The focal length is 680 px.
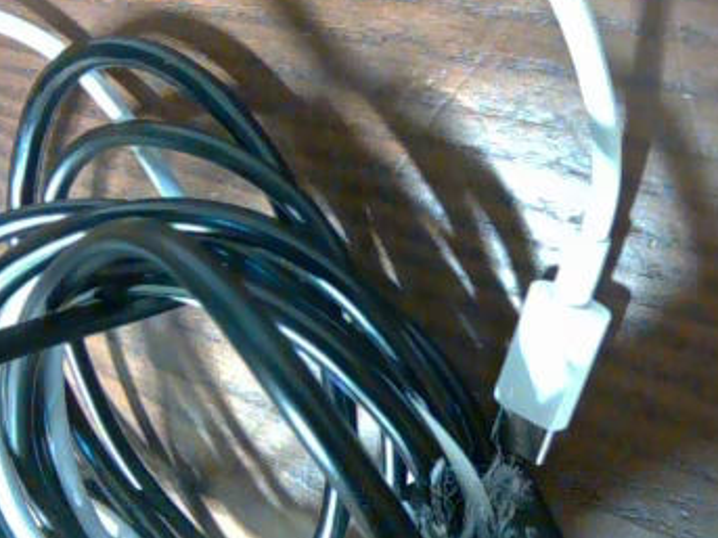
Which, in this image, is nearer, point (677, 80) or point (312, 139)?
point (677, 80)

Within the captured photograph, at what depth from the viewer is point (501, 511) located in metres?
0.082

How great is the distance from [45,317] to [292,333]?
34 mm

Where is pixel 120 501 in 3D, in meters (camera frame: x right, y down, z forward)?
(-0.040, 0.040, 0.121)

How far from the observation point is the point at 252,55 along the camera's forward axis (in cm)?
9.6

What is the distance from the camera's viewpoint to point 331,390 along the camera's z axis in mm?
87

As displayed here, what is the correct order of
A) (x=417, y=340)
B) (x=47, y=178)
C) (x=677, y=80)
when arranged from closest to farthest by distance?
(x=677, y=80) → (x=417, y=340) → (x=47, y=178)

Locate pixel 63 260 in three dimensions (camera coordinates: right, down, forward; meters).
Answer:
(-0.037, -0.001, 0.092)

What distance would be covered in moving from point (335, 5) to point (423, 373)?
1.87 inches

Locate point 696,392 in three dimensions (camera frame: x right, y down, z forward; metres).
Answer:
(0.040, 0.014, 0.074)

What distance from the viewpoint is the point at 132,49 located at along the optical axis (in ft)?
0.330

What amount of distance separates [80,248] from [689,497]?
8.1cm

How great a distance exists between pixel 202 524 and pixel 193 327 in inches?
1.60

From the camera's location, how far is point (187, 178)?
10.7 cm

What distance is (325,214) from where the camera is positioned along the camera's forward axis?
0.096 metres

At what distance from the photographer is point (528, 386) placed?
83 mm

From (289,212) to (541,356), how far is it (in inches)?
1.51

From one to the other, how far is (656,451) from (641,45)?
48 millimetres

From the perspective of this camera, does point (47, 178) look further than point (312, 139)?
Yes

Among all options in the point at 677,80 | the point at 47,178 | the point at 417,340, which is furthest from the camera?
the point at 47,178

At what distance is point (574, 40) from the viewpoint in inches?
2.78

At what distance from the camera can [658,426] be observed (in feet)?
0.255
